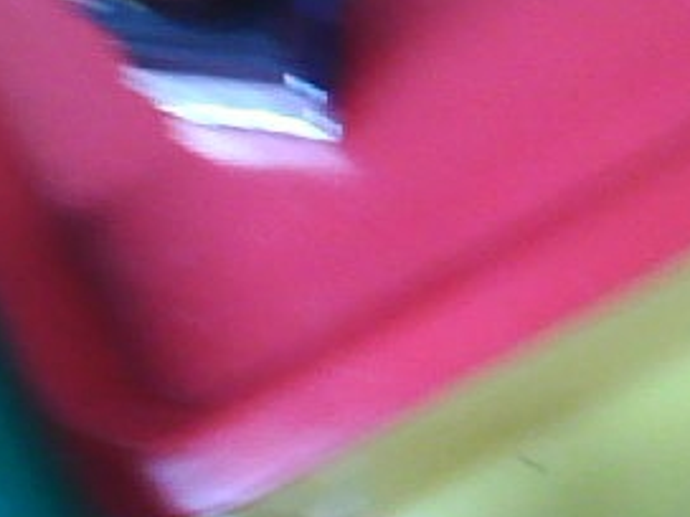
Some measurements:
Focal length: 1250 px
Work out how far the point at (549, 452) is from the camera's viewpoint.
23.2 centimetres
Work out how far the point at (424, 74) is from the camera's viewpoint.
25.1 centimetres
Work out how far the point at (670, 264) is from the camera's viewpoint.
20.6 centimetres
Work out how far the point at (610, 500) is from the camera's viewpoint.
22.9 centimetres
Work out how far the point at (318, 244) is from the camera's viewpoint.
24.5 centimetres
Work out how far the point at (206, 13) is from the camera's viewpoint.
20.7 centimetres
